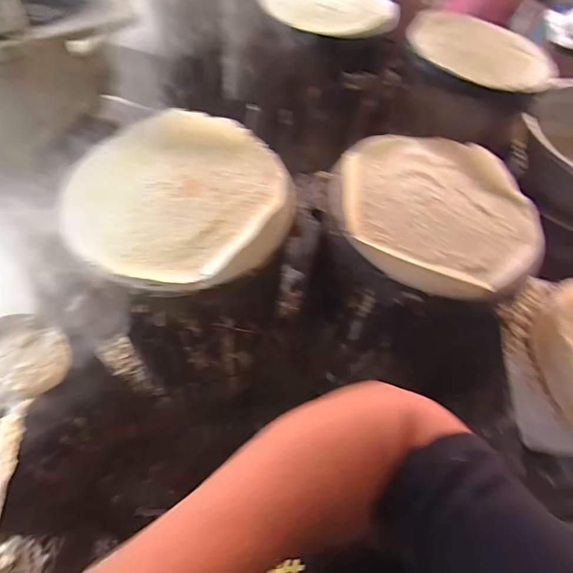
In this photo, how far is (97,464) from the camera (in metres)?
0.75

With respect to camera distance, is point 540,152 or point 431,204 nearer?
point 431,204

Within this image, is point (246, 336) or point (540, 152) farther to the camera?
point (540, 152)

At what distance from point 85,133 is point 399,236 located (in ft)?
2.51

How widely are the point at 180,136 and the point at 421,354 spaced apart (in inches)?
31.98

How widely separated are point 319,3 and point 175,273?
36.42 inches

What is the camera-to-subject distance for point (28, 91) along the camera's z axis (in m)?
0.80

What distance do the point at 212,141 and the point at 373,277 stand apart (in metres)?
0.38

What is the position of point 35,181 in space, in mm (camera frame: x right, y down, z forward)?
(-580, -242, 910)

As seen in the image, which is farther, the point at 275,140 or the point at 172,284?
the point at 275,140

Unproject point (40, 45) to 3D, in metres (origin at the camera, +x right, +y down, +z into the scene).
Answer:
(-0.476, -0.467, 0.761)

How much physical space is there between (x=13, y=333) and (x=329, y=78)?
3.498 ft

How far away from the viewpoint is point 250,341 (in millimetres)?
839

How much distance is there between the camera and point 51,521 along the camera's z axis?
70.2 centimetres

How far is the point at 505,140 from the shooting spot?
1147 millimetres

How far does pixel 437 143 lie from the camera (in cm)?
79.0

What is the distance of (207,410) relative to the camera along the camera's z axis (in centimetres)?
103.8

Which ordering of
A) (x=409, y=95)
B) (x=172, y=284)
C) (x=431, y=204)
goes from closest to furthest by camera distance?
(x=172, y=284) → (x=431, y=204) → (x=409, y=95)

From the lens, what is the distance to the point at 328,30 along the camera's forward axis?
3.495 feet

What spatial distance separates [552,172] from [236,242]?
3.571ft

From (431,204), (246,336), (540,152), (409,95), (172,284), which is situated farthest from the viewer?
(540,152)

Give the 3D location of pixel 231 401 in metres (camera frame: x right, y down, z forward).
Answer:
(-0.145, 0.303, 1.049)

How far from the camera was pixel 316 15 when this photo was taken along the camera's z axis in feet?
3.50
